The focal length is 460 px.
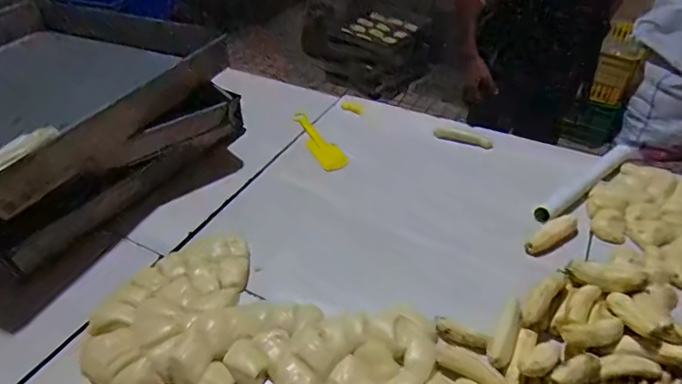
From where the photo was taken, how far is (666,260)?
1.945ft

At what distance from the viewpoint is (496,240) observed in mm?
762

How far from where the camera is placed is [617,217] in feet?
2.14

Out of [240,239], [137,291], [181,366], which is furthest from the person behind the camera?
[240,239]

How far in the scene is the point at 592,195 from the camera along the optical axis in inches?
27.11

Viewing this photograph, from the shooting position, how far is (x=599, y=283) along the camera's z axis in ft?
1.77

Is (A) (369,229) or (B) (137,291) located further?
(A) (369,229)

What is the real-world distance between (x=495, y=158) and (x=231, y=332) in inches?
20.50

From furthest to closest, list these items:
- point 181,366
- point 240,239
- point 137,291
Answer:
point 240,239 > point 137,291 > point 181,366

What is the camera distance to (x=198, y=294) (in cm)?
56.4

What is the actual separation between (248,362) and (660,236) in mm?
560

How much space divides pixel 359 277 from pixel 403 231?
0.10 metres

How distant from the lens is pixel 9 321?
703 mm

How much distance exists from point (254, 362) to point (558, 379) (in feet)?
1.02

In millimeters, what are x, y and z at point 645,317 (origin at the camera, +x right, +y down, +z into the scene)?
(344, 142, 522)

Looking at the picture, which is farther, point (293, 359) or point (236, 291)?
point (236, 291)

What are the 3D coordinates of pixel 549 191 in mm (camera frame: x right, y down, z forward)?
(352, -1, 777)

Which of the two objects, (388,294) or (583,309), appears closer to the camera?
(583,309)

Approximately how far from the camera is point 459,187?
76.5 centimetres

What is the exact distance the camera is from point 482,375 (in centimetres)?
47.3

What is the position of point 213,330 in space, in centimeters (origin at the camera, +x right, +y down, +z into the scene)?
(-14.2, 15.4, 51.4)

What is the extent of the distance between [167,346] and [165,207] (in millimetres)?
271

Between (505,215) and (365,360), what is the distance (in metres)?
0.40
